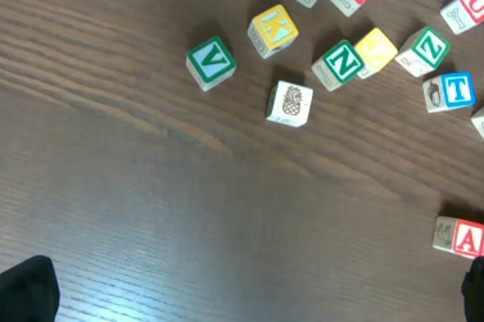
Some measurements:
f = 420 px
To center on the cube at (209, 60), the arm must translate left.
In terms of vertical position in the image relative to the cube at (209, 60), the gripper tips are further down.
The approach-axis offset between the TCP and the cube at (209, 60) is 10 inches.
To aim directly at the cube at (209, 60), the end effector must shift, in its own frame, down.
